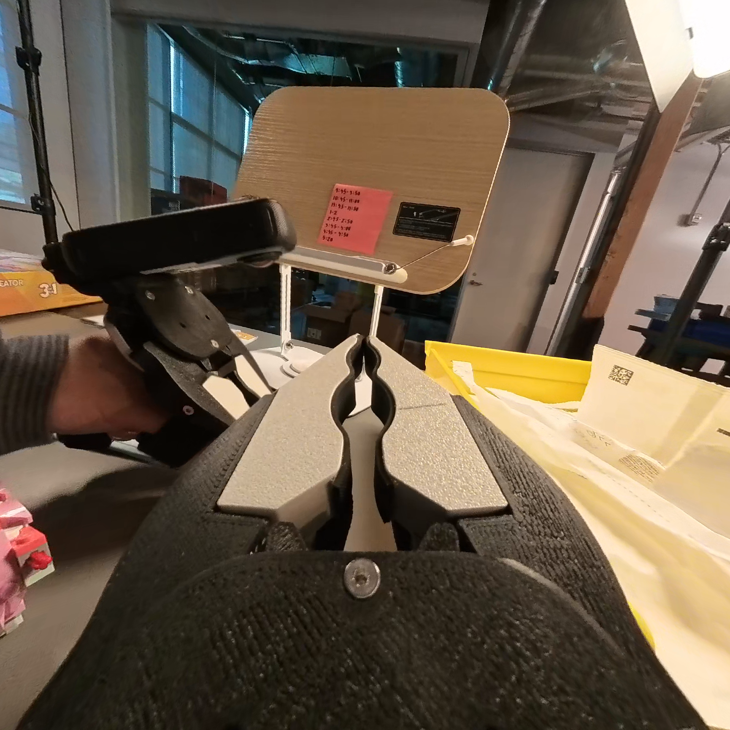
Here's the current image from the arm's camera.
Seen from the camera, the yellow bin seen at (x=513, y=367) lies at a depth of 333 mm.
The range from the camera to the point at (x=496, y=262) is 3732 mm.
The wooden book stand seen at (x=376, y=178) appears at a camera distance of 373 mm.
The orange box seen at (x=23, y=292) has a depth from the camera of 445 mm.
